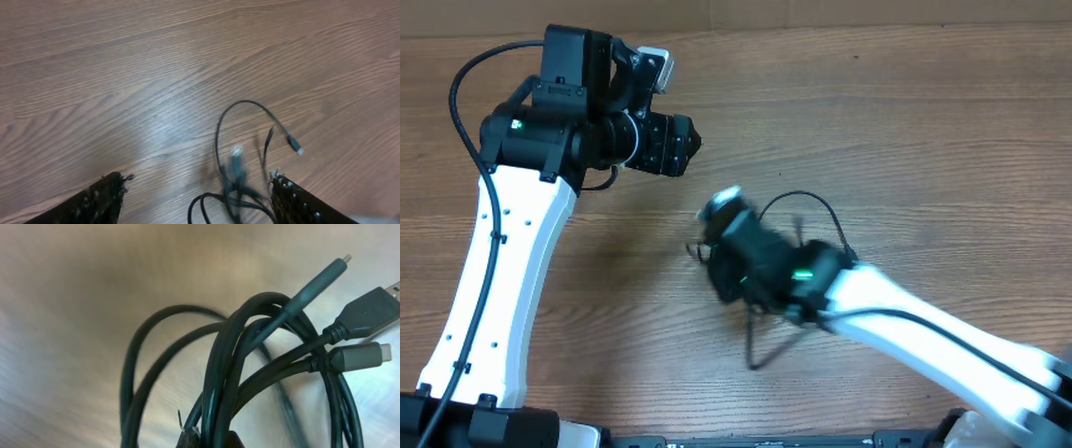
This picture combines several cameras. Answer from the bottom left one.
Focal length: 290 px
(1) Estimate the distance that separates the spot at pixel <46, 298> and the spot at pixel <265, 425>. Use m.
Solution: Best guess: 0.256m.
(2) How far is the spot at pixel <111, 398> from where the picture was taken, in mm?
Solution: About 278mm from the camera.
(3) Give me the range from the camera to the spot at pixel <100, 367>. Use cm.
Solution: Approximately 28.7cm.
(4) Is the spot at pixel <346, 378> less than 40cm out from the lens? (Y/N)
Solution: Y.
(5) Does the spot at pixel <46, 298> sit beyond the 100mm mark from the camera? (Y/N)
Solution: Y.
